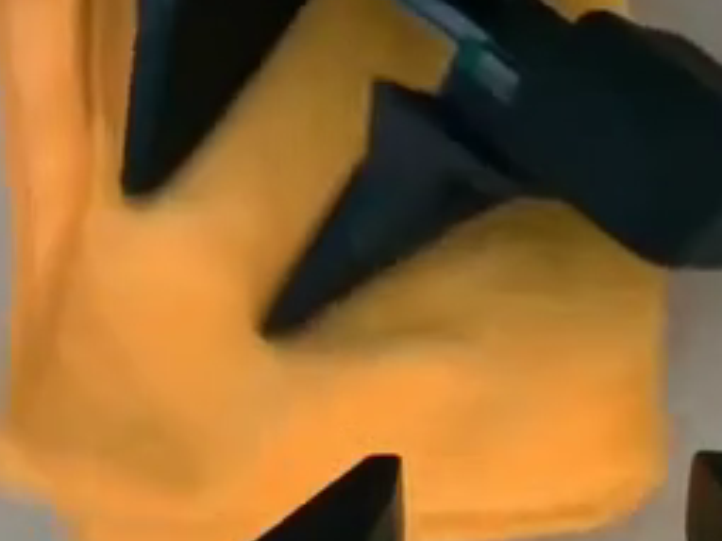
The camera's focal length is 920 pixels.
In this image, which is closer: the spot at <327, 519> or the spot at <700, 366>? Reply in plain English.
The spot at <327, 519> is closest.
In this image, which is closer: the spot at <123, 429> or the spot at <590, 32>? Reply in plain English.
The spot at <590, 32> is closest.
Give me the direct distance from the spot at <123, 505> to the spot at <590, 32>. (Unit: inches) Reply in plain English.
Roughly 5.9 in.
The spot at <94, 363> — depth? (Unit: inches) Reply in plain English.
9.2 in, roughly.
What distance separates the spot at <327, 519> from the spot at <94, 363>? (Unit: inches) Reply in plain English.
Best guess: 6.3 in.
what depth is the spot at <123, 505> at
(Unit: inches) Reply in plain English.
That's 8.7 in.
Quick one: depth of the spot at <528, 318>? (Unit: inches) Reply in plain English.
Its depth is about 8.1 in.
